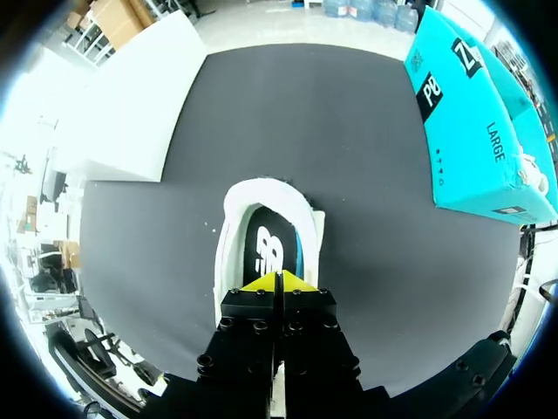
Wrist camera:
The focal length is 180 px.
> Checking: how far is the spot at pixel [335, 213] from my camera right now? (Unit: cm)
20.6
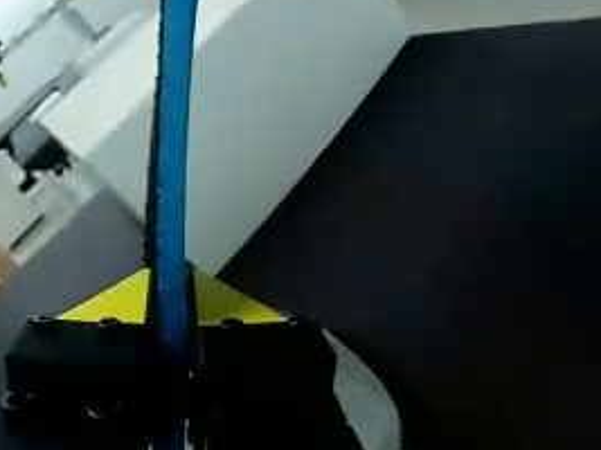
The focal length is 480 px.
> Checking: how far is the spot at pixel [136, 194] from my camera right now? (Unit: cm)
31.2
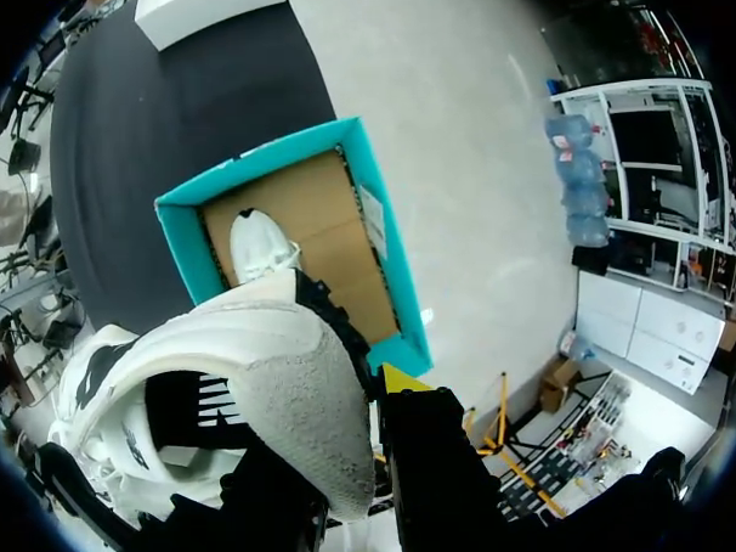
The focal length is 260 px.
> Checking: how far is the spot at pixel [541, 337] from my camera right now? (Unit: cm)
199.8
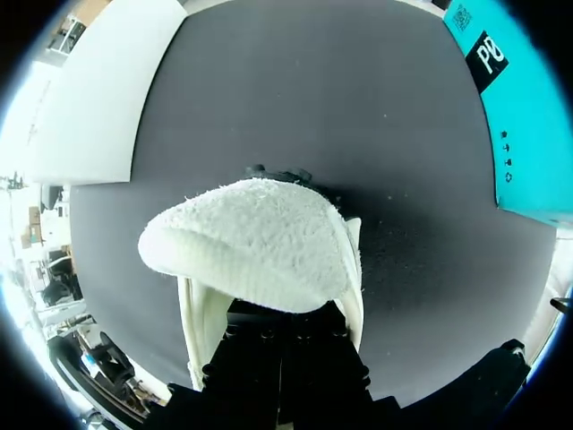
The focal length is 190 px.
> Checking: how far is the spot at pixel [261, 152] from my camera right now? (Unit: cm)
13.9
